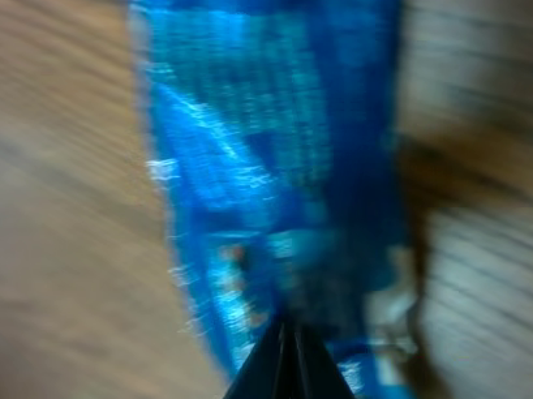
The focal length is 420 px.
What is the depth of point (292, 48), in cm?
8.4
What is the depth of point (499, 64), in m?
0.086
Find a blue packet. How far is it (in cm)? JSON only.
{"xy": [267, 30], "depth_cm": 8.3}
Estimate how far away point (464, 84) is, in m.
0.090
